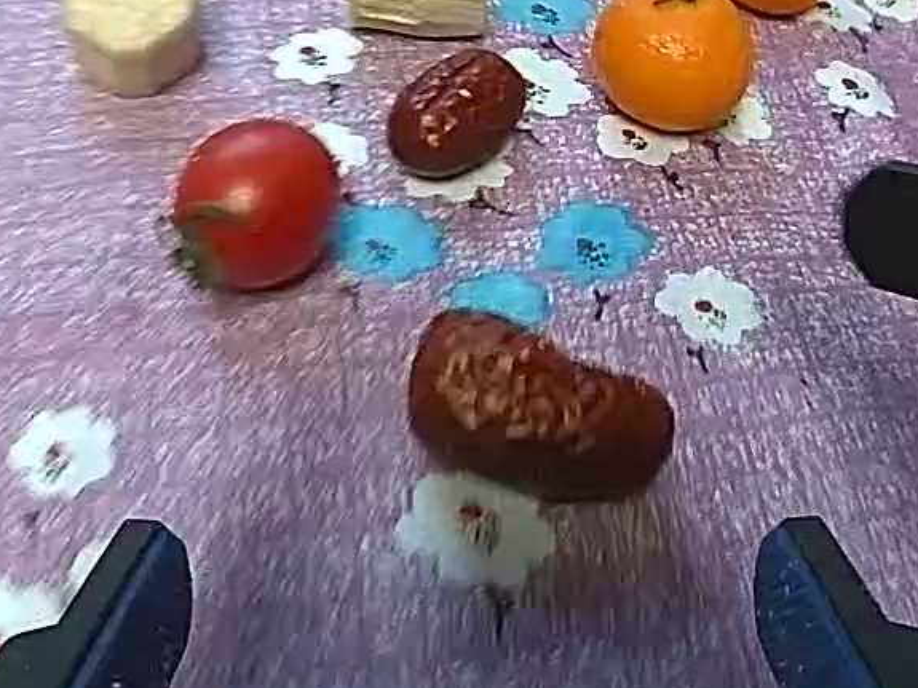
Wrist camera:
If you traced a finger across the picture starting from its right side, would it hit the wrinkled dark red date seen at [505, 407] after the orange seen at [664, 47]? Yes
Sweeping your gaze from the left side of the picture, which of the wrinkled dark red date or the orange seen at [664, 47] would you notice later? The orange
